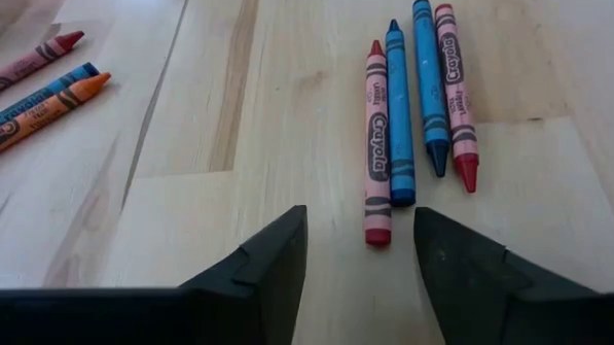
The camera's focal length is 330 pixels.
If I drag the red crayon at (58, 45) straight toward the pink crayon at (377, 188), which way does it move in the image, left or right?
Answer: right
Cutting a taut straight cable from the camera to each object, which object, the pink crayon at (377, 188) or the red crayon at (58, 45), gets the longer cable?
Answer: the red crayon
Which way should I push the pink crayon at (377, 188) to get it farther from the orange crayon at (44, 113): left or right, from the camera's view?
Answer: right
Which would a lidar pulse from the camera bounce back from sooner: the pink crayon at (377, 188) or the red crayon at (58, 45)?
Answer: the pink crayon
